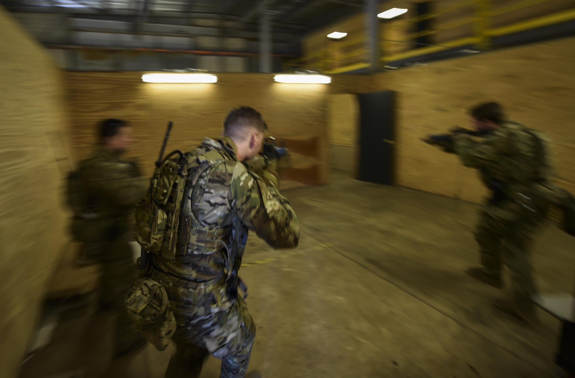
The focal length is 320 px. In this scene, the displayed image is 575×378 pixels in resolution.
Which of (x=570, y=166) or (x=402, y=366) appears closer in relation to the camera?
(x=402, y=366)

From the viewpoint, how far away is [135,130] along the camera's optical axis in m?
5.22

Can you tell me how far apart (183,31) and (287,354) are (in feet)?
39.8

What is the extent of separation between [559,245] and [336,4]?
30.5 feet

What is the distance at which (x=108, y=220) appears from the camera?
2240mm

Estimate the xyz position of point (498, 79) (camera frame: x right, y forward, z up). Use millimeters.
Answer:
(3205, 4895, 1665)

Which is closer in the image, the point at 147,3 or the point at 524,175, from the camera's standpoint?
the point at 524,175

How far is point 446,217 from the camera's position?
15.9 feet

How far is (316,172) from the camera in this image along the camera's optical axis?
6.95m

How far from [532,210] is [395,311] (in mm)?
1258

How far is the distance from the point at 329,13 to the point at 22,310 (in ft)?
38.3

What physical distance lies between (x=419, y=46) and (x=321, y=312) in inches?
332

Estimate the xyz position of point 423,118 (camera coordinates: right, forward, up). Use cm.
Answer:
(259, 615, 134)

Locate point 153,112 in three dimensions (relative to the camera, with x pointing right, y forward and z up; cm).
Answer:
(-221, 531, 126)

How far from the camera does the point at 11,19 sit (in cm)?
249

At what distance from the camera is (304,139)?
21.6 ft

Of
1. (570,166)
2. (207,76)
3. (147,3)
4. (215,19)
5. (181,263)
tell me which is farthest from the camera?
(215,19)

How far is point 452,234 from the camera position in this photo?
4211mm

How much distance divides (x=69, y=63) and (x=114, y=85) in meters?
7.53

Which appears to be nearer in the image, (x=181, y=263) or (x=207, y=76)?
(x=181, y=263)

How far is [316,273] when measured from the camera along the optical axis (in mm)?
3307

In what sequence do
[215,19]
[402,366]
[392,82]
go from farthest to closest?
[215,19] > [392,82] > [402,366]

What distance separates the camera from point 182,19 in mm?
11258
